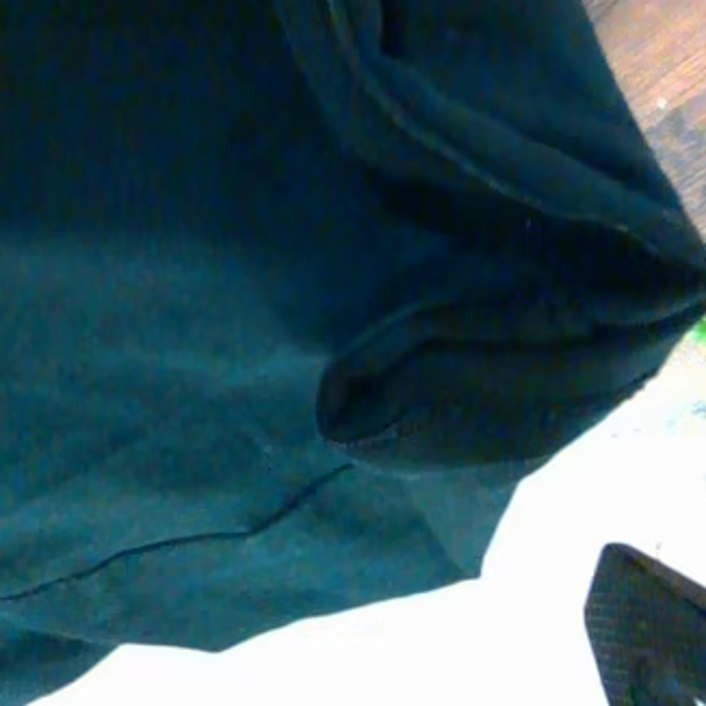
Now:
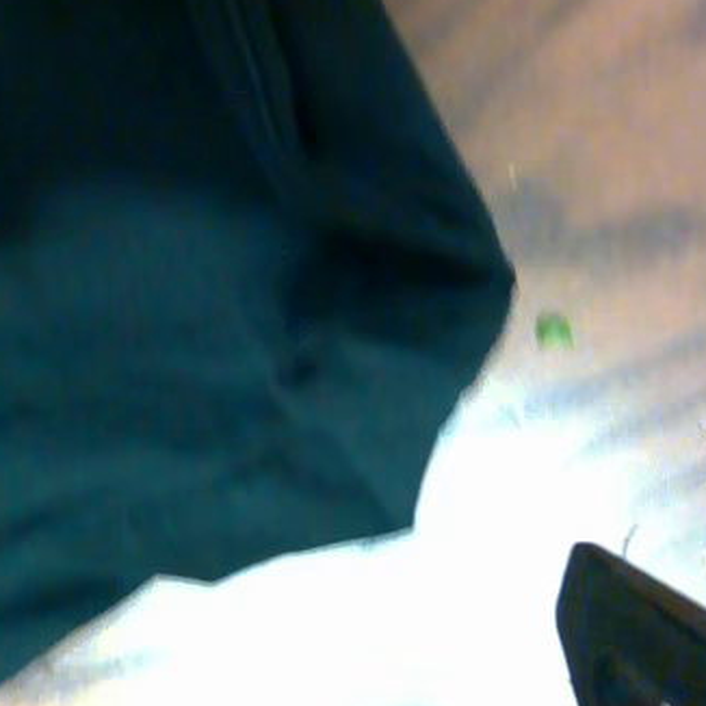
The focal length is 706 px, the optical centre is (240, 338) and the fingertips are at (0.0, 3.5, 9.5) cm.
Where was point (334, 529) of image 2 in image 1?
[381, 583]
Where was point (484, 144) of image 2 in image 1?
[625, 52]
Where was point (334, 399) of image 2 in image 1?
[400, 420]
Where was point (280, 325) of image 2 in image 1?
[328, 330]
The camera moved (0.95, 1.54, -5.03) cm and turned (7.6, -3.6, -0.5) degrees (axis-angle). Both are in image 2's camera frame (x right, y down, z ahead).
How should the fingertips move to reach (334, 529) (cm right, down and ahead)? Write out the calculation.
In image 1: (381, 583)
Lens distortion: small
With the camera's turn undone = (381, 583) rotated by (-7.6, 3.6, 0.5) degrees = (435, 700)
Parallax in y = 700 - 529 = 171 px
Pixels from centre = 700 - 338 = 362 px
Depth = (focal length * move down - pixels from centre * move ahead) / parallax = (706 * 1.54 - 362 * (-5.03)) / 171 = (1087.24 - (-1820.86)) / 171 = 2908.1 / 171 = 17.0 cm
Right of the camera = (x - centre x) * depth / focal length = (334 - 240) * 17.0 / 706 = 2.3 cm
Down from the camera = (y - centre y) * depth / focal length = (529 - 338) * 17.0 / 706 = 4.6 cm
Offset = (right, down, depth) - fingertips = (2.3, 4.6, 17.0) - (0.0, 3.5, 9.5) = (2.3, 1.1, 7.5) cm
Would the fingertips close on that exact spot? no
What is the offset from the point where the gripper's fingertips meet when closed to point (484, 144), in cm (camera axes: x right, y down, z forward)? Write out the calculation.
In image 1: (625, 52)
Lens distortion: small
With the camera's turn undone = (625, 52) rotated by (-7.6, 3.6, 0.5) degrees = (668, 151)
Parallax in x = 668 - 484 = 184 px
Pixels from centre = 668 - 240 = 428 px
Depth = (focal length * move right - pixels from centre * move ahead) / parallax = (706 * 0.95 - 428 * (-5.03)) / 184 = (670.7 - (-2152.84)) / 184 = 2823.54 / 184 = 15.3 cm
Right of the camera = (x - centre x) * depth / focal length = (484 - 240) * 15.3 / 706 = 5.3 cm
Down from the camera = (y - centre y) * depth / focal length = (144 - 338) * 15.3 / 706 = -4.2 cm
Offset = (right, down, depth) - fingertips = (5.3, -4.2, 15.3) - (0.0, 3.5, 9.5) = (5.3, -7.7, 5.8) cm
Would the fingertips close on that exact spot? no
